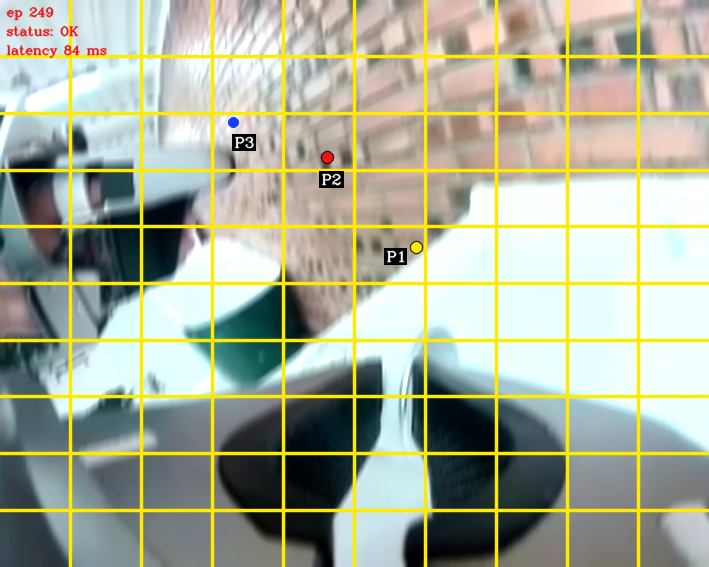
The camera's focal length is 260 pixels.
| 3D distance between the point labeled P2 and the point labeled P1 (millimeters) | 330 |
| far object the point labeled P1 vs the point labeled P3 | point labeled P3 |
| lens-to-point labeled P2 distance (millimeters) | 627 |
